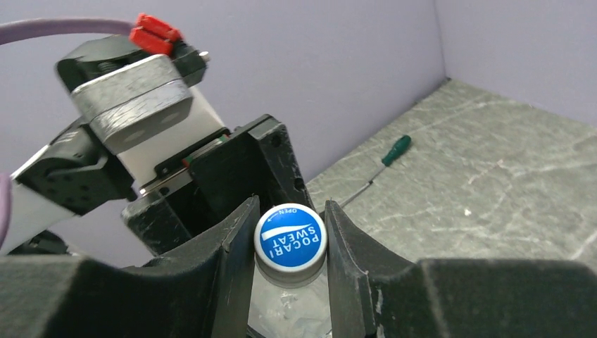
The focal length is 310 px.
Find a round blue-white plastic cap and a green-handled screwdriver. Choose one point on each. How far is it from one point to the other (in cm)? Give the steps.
Round blue-white plastic cap: at (291, 234), depth ≈ 11.8 cm
Green-handled screwdriver: at (400, 146), depth ≈ 69.2 cm
Gap in the image plane ≈ 23.6 cm
Depth gap = 69.2 - 11.8 = 57.4 cm
Distance = √(gap in the image plane² + depth gap²) = √(23.6² + 57.4²) = 62.1 cm
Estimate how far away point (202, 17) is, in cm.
55.7
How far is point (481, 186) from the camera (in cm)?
55.8
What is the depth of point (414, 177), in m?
0.644
